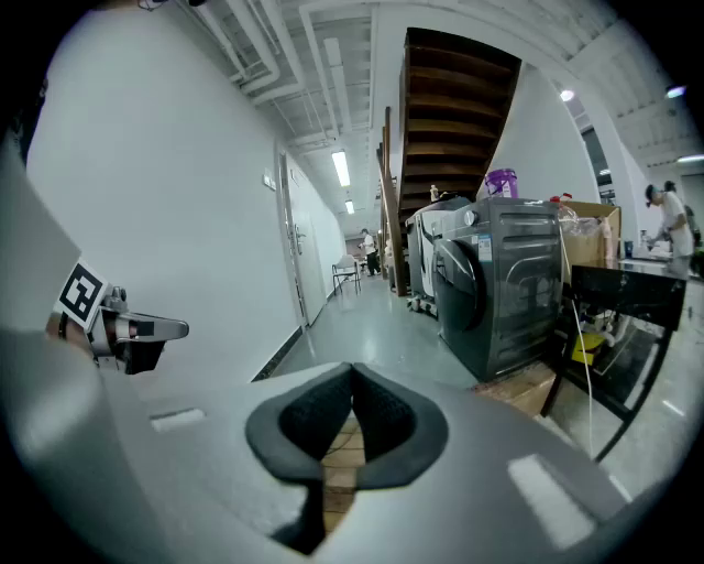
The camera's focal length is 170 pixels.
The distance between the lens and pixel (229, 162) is 0.77 m.
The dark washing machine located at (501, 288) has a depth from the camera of 0.53 m.
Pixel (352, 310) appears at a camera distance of 2.27 m.
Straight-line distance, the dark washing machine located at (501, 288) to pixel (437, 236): 0.56 m.
